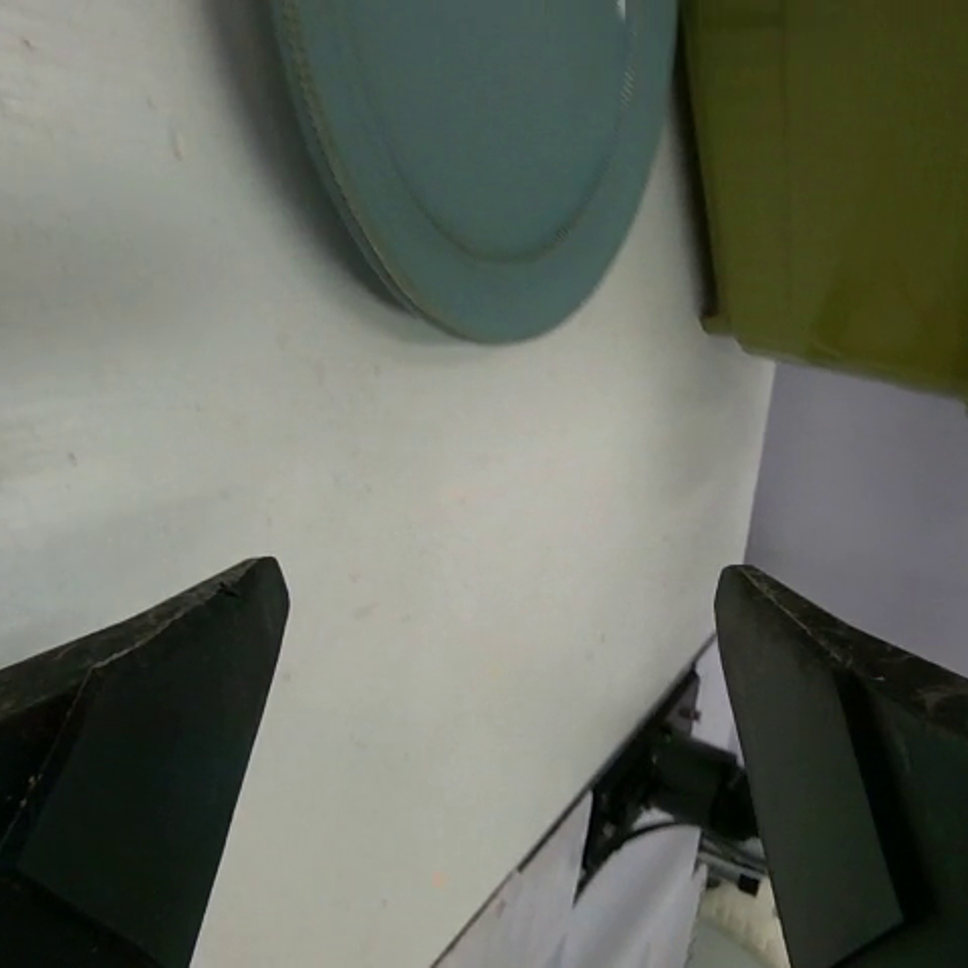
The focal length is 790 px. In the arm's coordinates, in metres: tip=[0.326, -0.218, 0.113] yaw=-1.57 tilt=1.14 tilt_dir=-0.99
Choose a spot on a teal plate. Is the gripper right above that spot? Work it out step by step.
Teal plate: at (485, 132)
Where the gripper would land: (170, 494)
Offset right in the image ≈ 0.123 m
Offset up in the image ≈ 0.086 m
Image right, in the arm's axes = (cos(yaw), sin(yaw)) = (cos(-1.57), sin(-1.57)) = (0.001, -1.000)
Image up, in the arm's axes = (-sin(yaw), cos(yaw)) = (1.000, 0.001)
Move = offset right × image right + offset up × image up = 0.123 × (0.001, -1.000) + 0.086 × (1.000, 0.001) = (0.086, -0.123) m
Target = tip + move = (0.326, -0.218) + (0.086, -0.123) = (0.412, -0.341) m
Distance to move = √(0.086² + (-0.123)²) = 0.150 m
Lined up (within 0.02 m)? 0.150 ≥ 0.02, so no
